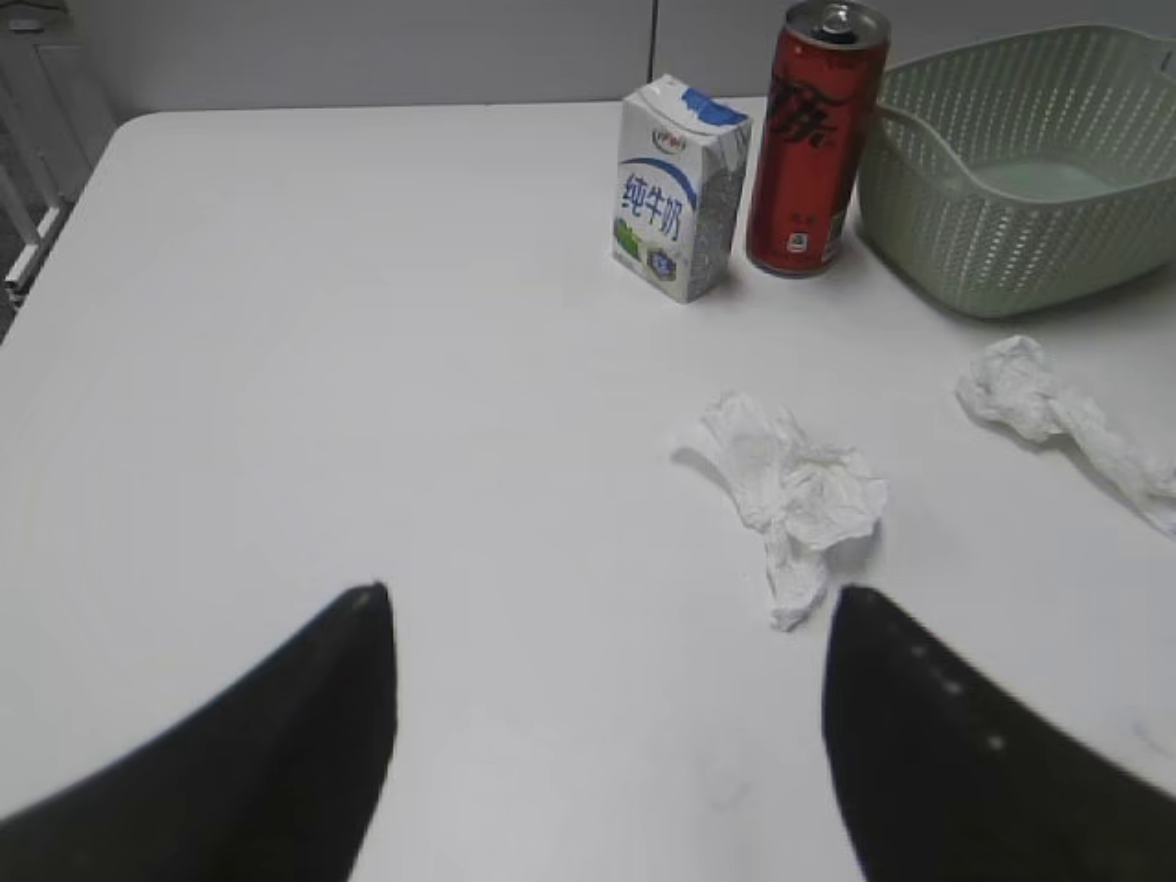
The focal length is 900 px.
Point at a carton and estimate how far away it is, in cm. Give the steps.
Pixel: (677, 188)
Opposite edges: (662, 290), (691, 88)
Size in pixels = sqrt((691 - 662)^2 + (290 - 88)^2) = 204 px
Physical size: about 11.5 cm
Depth = focal length * physical size / size in pixels = 900 * 11.5 / 204 = 50.7 cm
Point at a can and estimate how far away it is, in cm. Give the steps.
Pixel: (813, 138)
Opposite edges: (764, 126), (861, 149)
Size in pixels = sqrt((861 - 764)^2 + (149 - 126)^2) = 100 px
Physical size: about 5.4 cm
Depth = focal length * physical size / size in pixels = 900 * 5.4 / 100 = 48.6 cm
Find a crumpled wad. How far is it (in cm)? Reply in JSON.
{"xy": [792, 491], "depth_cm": 41.9}
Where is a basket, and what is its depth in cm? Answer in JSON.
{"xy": [991, 239], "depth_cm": 47.2}
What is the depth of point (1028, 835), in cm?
6.8
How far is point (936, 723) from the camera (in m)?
0.085
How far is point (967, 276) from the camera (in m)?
0.499
